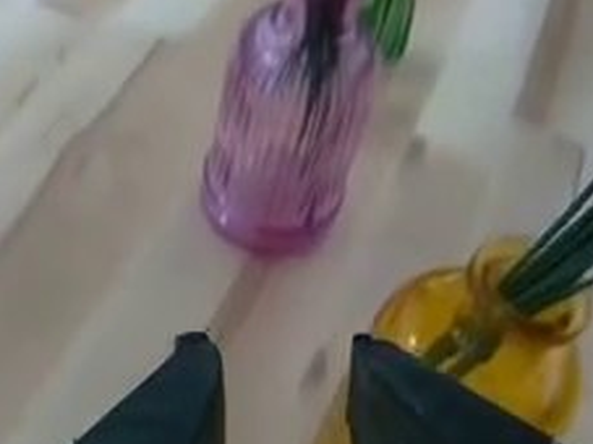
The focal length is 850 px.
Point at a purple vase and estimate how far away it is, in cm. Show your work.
Pixel: (291, 113)
Opposite edges: (222, 95), (361, 132)
Apparent size = sqrt((361 - 222)^2 + (132 - 95)^2) = 144 px
Real size: about 5.7 cm
Depth = focal length * real size / apparent size = 850 * 5.7 / 144 = 33.6 cm
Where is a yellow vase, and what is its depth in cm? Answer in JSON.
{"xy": [523, 372], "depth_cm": 23.0}
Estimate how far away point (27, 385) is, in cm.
32.4
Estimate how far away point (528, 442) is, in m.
0.07
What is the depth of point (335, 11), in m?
0.30
